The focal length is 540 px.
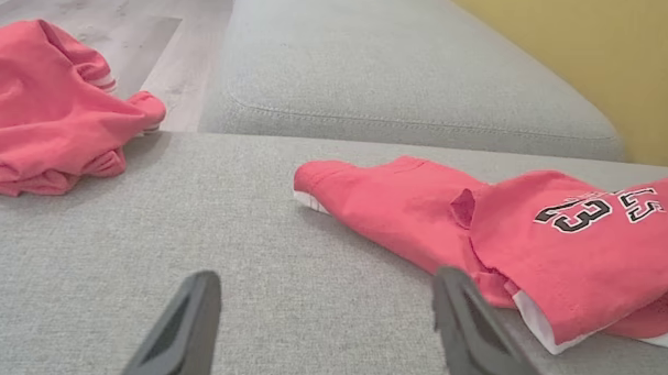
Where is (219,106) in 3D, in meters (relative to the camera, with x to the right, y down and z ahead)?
(-0.143, -0.101, 0.682)

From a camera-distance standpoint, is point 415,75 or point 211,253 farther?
point 415,75

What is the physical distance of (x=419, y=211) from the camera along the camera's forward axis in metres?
0.315

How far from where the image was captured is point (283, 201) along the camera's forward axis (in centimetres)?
36.1

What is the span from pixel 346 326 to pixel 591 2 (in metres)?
0.856

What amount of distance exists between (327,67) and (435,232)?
461 millimetres

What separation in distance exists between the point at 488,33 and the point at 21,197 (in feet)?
3.080

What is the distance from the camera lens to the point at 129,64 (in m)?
1.743

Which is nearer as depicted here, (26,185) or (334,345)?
(334,345)

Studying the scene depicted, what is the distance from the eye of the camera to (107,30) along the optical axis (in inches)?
81.60

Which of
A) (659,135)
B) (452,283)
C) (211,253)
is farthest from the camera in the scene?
(659,135)

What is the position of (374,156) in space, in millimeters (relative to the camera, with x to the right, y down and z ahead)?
(35, -26, 470)

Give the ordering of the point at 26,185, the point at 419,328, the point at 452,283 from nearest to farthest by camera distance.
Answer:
the point at 452,283 → the point at 419,328 → the point at 26,185

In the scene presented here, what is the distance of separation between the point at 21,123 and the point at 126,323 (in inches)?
7.63

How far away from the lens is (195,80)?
1689 millimetres

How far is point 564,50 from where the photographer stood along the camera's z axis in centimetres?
97.5

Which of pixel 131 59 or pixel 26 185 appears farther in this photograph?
pixel 131 59

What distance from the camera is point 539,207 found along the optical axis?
0.309m

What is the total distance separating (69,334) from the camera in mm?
238

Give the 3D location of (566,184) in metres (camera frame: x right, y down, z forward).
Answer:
(0.141, -0.002, 0.330)

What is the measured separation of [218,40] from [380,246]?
1.965m

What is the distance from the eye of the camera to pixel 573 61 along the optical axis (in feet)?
3.068
